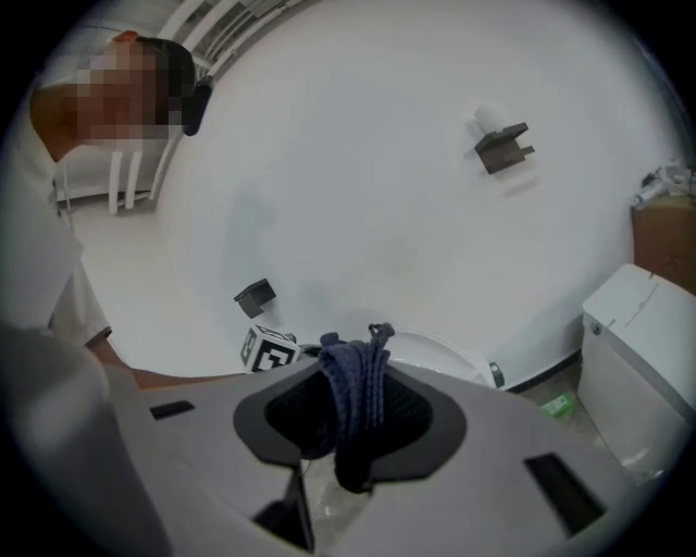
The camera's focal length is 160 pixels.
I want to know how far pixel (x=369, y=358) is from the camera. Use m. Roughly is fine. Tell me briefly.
Close to 0.09m.
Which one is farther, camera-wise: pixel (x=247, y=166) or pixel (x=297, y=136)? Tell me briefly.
pixel (x=247, y=166)
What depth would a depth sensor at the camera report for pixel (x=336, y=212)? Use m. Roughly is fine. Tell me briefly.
It's roughly 0.55m from the lens.
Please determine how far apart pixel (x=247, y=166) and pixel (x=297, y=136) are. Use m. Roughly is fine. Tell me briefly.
It's about 0.29m.
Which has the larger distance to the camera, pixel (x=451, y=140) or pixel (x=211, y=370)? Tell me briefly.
That's pixel (x=211, y=370).
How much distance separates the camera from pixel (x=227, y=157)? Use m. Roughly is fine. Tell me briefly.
I'd say 0.60m.
